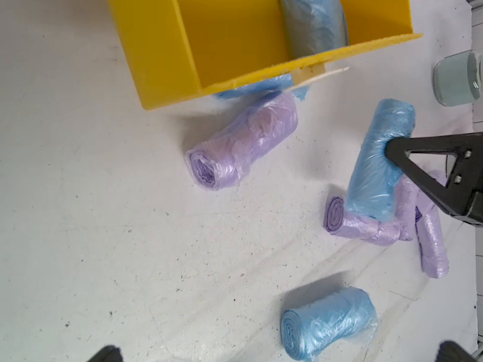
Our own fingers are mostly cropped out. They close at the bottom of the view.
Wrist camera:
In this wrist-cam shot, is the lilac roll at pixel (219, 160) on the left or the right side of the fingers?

left

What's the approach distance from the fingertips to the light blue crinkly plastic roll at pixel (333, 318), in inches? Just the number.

6.1

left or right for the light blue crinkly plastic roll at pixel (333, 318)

right

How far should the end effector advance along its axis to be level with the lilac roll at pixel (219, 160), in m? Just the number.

0.146

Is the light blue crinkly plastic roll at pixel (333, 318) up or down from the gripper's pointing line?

down

